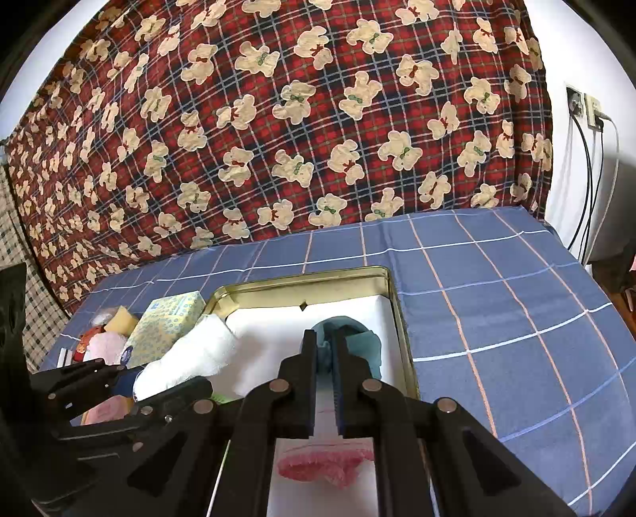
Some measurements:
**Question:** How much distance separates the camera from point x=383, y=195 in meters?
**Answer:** 0.408 m.

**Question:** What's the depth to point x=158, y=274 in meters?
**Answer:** 0.454 m.

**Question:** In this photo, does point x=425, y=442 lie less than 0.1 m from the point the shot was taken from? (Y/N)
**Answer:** Y.

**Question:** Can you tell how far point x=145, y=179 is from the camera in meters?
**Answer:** 0.366 m.

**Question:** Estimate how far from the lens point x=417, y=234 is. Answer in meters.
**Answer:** 0.363 m.

